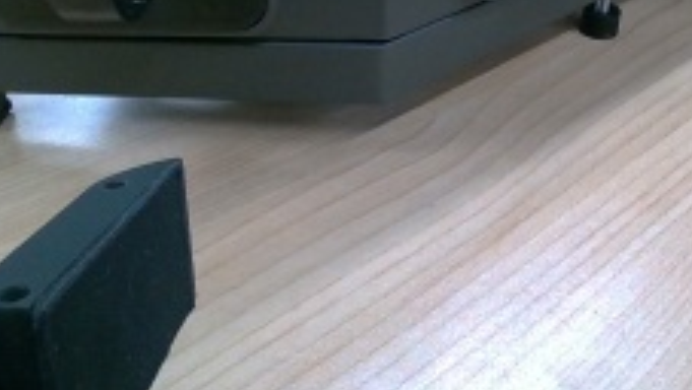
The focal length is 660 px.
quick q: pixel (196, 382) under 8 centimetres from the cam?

no

